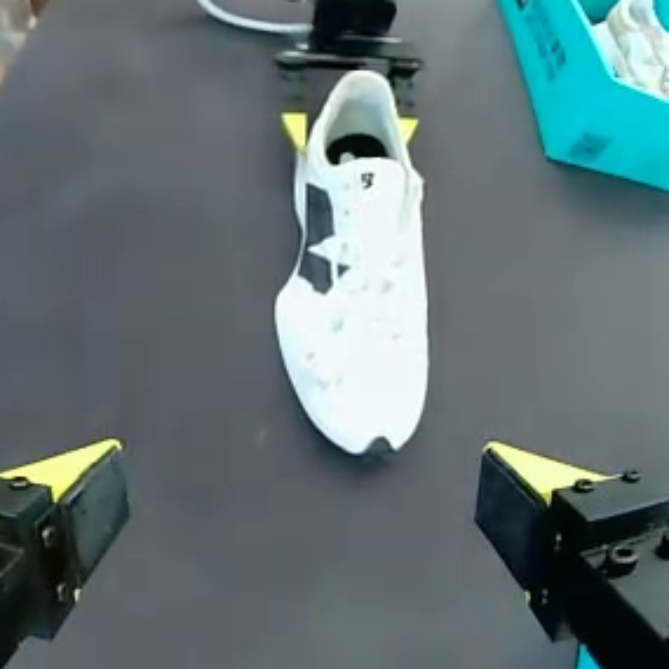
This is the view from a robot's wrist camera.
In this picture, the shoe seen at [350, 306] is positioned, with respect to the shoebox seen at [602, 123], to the left.
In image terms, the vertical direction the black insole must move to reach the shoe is down.
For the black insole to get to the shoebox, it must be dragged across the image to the right.
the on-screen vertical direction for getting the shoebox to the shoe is down
